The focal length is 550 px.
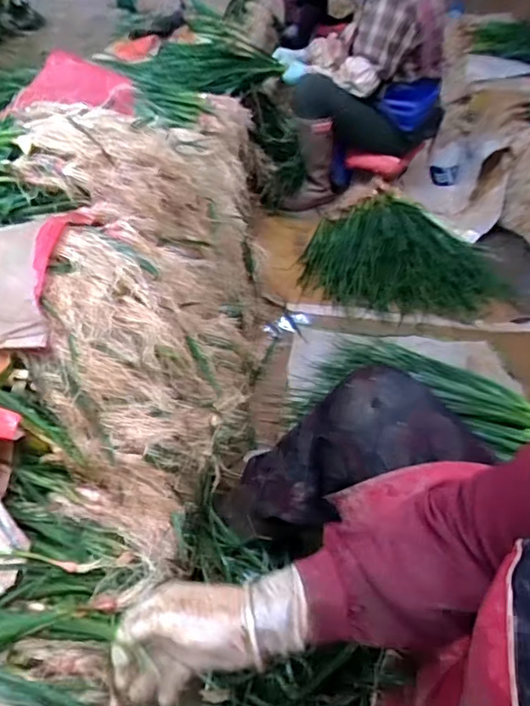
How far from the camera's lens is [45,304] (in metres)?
0.661

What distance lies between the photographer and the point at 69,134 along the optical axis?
30.74 inches

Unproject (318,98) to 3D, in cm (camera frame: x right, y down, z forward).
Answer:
(17.9, -84.1, 182.3)

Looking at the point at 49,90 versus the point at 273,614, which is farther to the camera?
the point at 49,90

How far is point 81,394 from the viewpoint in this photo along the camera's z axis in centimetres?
69.0

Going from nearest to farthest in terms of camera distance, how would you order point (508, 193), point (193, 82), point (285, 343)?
point (285, 343), point (193, 82), point (508, 193)

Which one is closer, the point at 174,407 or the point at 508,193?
the point at 174,407

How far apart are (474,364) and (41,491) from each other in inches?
43.74

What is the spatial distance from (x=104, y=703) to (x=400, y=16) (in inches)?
75.82

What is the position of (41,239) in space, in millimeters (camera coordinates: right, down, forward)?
(-276, -140, 676)

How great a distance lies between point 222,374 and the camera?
2.925ft

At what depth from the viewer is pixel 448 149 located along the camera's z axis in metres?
2.462

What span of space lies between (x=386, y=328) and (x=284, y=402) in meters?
0.436

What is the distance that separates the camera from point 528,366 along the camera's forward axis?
4.717ft

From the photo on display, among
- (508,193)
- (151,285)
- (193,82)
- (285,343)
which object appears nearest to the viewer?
(151,285)

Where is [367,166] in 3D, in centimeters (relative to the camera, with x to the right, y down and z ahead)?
(37.6, -68.6, 201.6)

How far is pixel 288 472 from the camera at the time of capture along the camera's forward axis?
2.200 feet

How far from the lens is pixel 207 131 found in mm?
1547

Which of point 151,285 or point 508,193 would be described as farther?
point 508,193

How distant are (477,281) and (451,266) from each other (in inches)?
3.51

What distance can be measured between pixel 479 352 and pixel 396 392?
3.232 feet

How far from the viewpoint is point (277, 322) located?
1.430 metres

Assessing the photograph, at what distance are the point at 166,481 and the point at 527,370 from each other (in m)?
1.060
